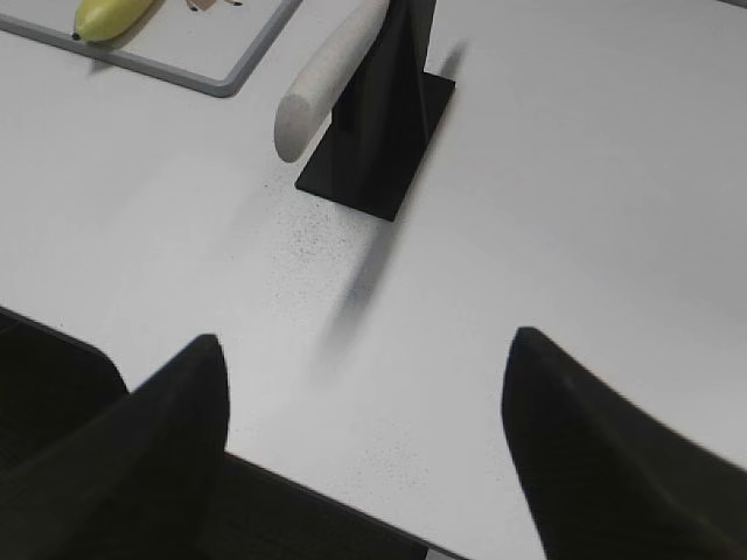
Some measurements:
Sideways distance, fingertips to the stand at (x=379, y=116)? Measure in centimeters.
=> 1.2 centimetres right
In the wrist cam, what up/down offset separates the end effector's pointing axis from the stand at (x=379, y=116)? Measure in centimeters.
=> 0.2 centimetres up
